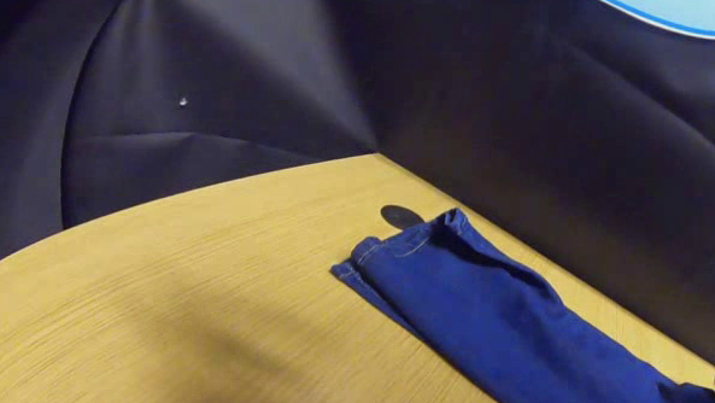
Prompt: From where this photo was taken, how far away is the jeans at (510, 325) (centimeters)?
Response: roughly 27.3 centimeters

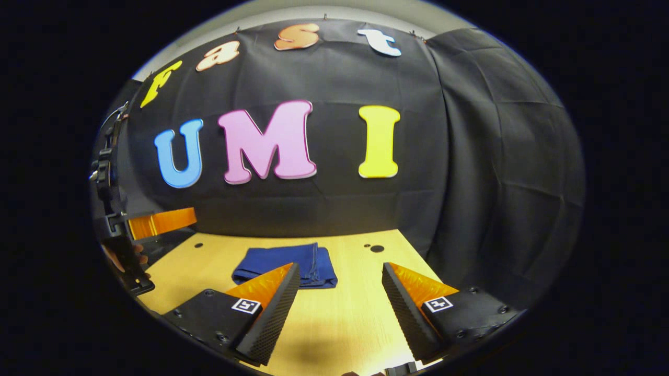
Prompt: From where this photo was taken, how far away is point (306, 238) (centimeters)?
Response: roughly 72.1 centimeters

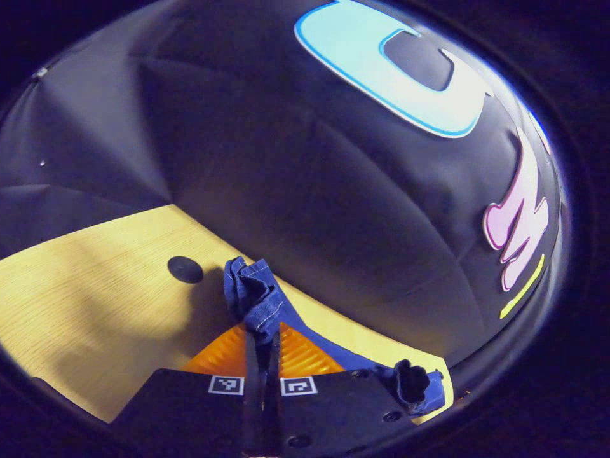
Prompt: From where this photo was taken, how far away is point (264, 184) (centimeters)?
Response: roughly 27.1 centimeters

